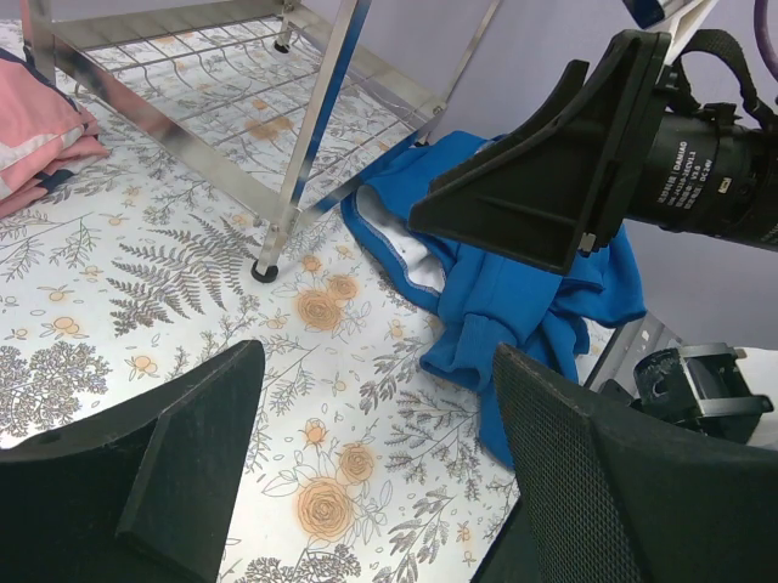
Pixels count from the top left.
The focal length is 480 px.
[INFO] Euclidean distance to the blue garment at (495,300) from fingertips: 11.9 inches.
